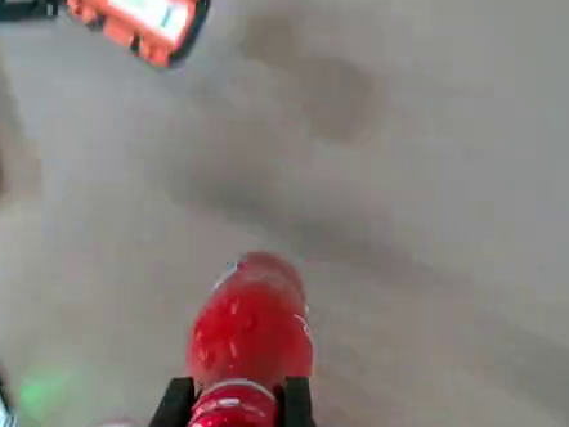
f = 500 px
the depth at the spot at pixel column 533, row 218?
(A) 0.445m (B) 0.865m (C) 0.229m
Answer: (A)
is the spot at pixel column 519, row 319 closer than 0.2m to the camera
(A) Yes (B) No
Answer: (B)
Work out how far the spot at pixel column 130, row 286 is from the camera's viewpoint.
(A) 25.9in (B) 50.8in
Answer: (A)
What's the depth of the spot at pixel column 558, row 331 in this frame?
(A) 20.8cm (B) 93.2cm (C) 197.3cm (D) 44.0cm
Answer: (D)
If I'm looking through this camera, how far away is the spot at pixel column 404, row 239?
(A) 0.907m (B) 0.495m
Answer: (B)
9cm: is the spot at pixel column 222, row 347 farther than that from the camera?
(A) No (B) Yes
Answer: (B)
